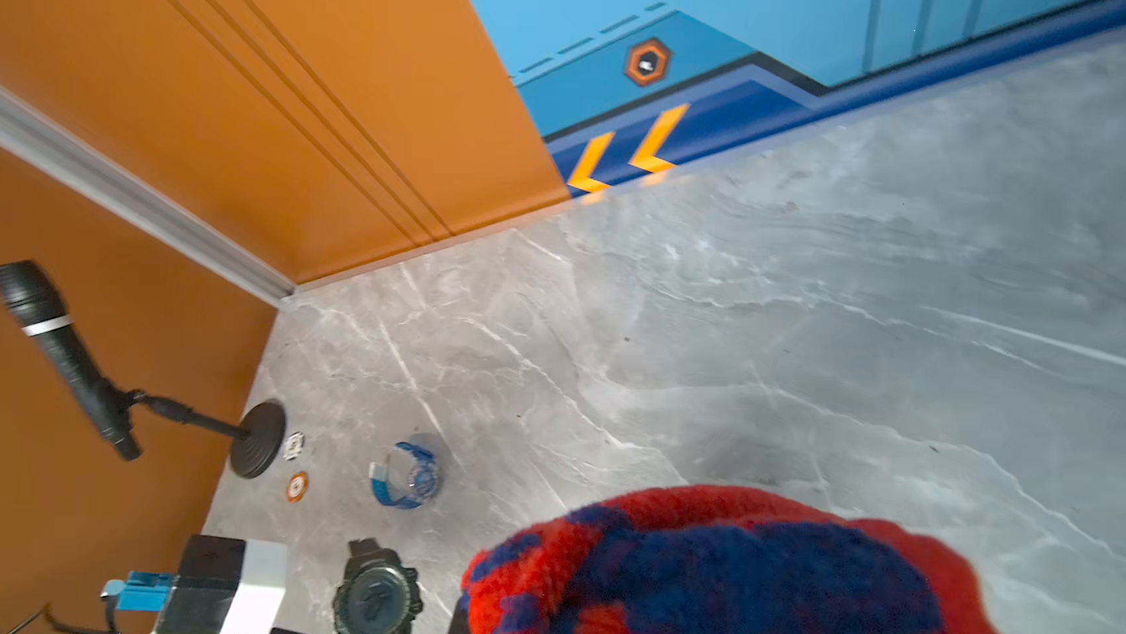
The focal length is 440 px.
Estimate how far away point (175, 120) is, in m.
0.57
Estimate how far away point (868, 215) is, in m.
0.39
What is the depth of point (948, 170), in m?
0.38
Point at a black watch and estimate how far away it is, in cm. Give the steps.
Pixel: (378, 606)
Edges: (336, 592), (416, 614)
Span in pixels = √((416 − 336)² + (614 − 592)²) = 83 px
Real span ≈ 5.3 cm
Distance from the camera = focal length × real span ÷ span in pixels = 440 × 5.3 ÷ 83 = 28.1 cm
